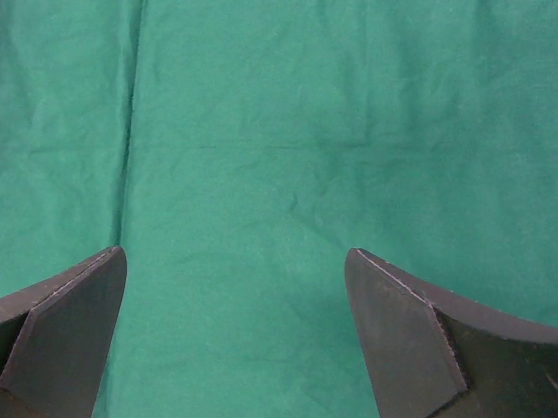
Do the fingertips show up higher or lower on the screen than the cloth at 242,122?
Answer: In the image, the fingertips appear lower than the cloth at 242,122.
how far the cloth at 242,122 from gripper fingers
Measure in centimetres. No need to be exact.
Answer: About 22 centimetres from the cloth at 242,122.
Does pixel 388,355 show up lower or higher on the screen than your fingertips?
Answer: In the photo, pixel 388,355 appears lower than the fingertips.
